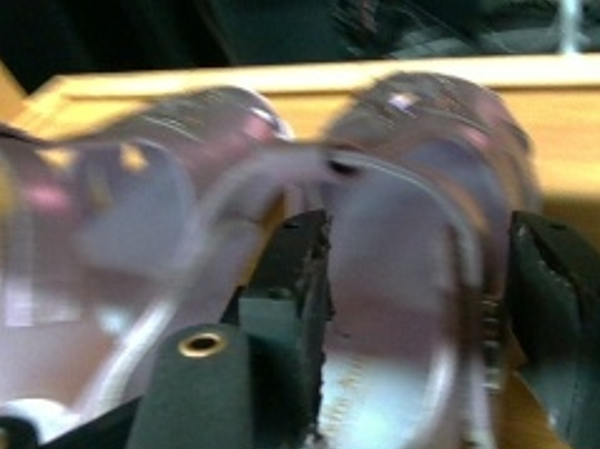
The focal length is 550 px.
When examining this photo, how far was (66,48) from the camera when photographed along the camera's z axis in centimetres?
138.0

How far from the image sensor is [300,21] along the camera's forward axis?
5.055 ft

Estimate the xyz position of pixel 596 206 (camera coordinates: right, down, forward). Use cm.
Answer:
(9.2, -0.5, 16.0)

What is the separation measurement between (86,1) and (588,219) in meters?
1.457

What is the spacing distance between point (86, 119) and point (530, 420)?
0.282 meters

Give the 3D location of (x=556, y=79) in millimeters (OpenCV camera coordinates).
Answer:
(103, -59, 208)

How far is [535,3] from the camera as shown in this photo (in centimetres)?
178.8

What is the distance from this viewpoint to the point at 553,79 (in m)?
0.209

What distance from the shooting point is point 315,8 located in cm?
151.3

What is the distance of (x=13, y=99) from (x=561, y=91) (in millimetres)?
293

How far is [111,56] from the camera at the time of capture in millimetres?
1454

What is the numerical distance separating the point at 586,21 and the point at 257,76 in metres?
1.768

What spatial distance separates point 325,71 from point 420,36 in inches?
67.66

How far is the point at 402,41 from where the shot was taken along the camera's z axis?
187.5 centimetres

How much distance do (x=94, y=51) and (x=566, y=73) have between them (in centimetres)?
143.2

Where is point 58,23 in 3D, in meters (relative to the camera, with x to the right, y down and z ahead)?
(-0.563, -0.476, 1.364)

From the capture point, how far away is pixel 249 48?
5.237 ft

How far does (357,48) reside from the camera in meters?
1.747
